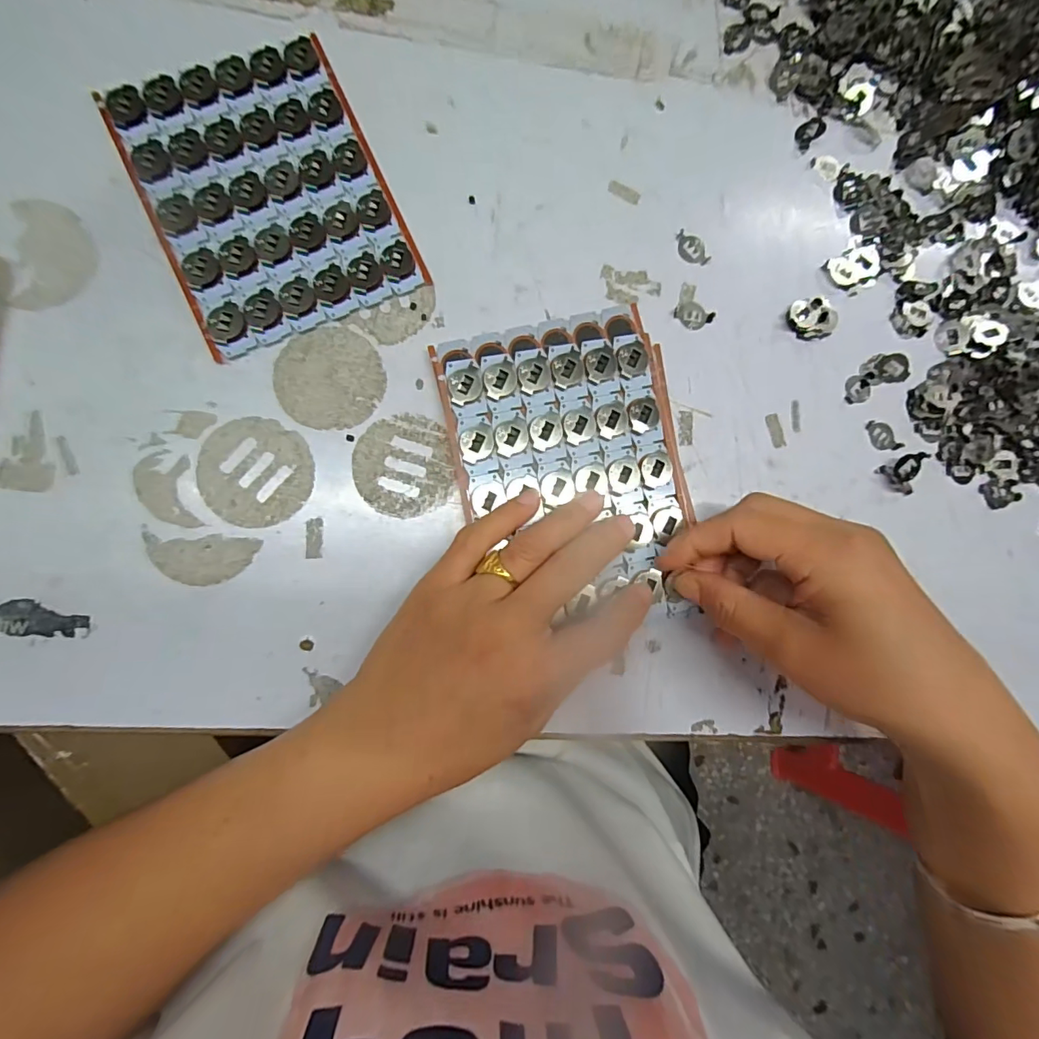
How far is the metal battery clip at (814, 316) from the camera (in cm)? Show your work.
Edge pixels: (785, 318), (837, 318)
True size ~ 3.1 cm
Apparent size = 837 - 785 = 52 px
Focal length ~ 510 px
Distance = focal length * true size / apparent size = 510 * 3.1 / 52 = 30.4 cm
